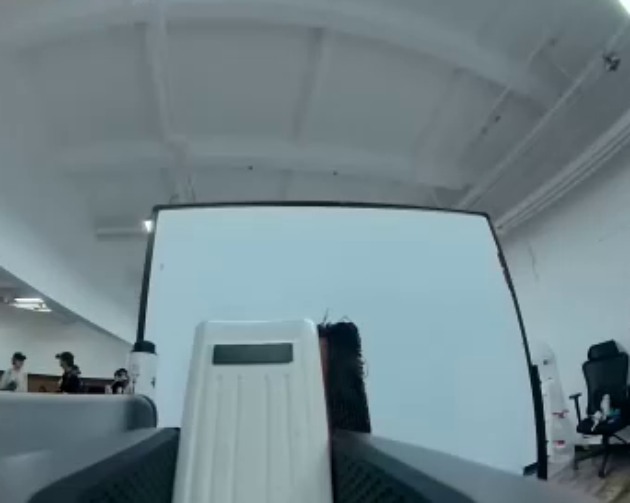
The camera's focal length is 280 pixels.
Taking depth into account, what's the distance between the eraser at pixel 249,456 and the point at 430,378 in feet? No need to be exact.
Answer:
3
Work out how far the point at 503,209 is from the camera's viewpoint. Give it in feet. No need to be exact.
Answer:
11
which is nearer, the eraser at pixel 249,456 or the point at 175,139
Answer:
eraser at pixel 249,456
Does the point at 50,81 sit beyond the 3 ft mark from the camera? (yes/no)
Answer:
Yes.
How distant is the point at 175,139 from the point at 503,209 in feet? No need to be exact.
Answer:
13
